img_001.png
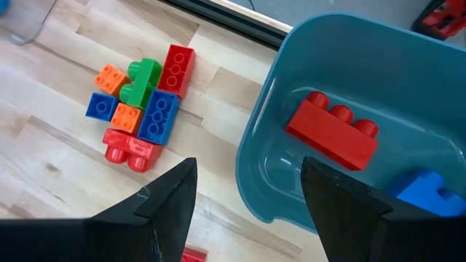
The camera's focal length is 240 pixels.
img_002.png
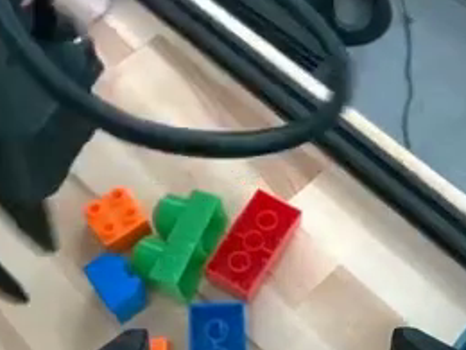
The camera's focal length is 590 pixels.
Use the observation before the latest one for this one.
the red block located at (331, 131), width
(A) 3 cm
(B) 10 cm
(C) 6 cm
(C) 6 cm
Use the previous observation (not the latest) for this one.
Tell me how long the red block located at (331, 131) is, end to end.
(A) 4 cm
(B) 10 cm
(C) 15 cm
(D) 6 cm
(B) 10 cm
